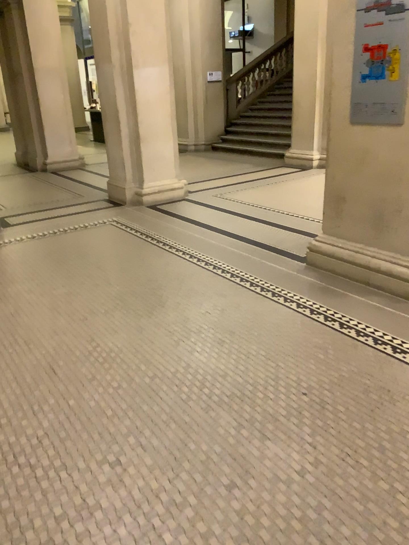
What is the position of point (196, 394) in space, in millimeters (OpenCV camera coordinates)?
(-39, 657, 2338)

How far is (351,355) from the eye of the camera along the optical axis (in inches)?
102

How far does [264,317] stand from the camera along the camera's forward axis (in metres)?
3.09

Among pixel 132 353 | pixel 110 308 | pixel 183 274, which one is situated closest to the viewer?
pixel 132 353

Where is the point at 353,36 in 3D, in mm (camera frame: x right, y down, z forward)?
(1042, -1601, 3150)

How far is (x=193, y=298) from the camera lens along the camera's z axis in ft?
11.2

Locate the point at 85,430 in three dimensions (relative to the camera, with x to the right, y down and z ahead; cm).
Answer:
(-55, 76, 211)

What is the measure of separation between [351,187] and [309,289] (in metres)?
0.86

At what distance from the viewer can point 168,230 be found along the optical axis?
4973 millimetres

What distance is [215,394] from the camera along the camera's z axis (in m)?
2.33

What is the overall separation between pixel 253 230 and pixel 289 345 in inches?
90.4

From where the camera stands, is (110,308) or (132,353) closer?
(132,353)

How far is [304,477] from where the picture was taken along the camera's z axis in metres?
1.81

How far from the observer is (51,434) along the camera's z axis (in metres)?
2.10

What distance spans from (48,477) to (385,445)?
4.68 ft

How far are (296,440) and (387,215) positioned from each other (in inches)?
75.9

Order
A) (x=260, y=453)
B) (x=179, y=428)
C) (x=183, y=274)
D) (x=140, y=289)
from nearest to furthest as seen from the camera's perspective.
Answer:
(x=260, y=453) < (x=179, y=428) < (x=140, y=289) < (x=183, y=274)

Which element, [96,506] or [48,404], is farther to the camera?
[48,404]

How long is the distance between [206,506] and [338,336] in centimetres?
144

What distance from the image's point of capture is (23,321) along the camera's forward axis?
10.5ft

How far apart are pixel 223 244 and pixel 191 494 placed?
2949mm

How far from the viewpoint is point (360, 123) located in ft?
10.8
